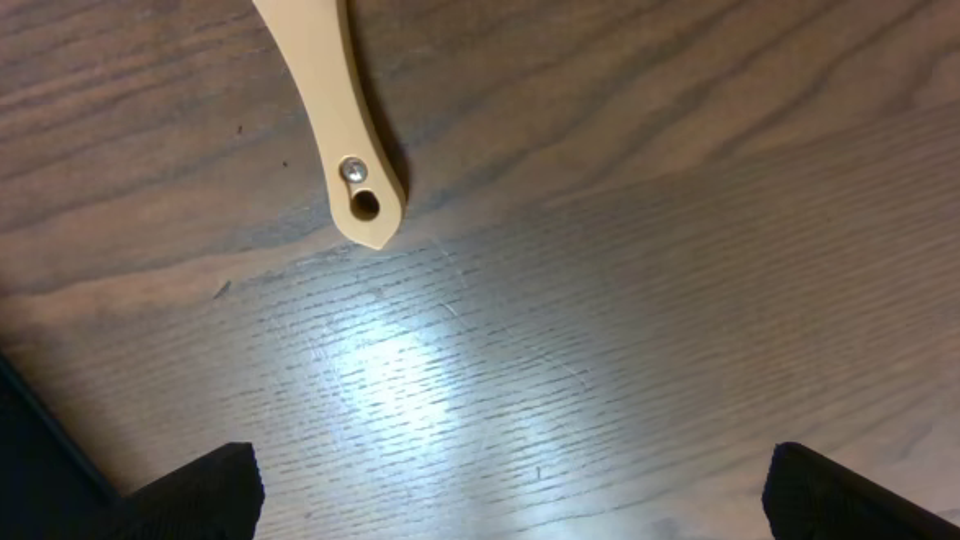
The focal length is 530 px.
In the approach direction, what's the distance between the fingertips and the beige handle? 0.109 m
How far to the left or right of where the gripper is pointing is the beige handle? Left by 0.062 m
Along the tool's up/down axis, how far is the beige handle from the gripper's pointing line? Up by 0.079 m
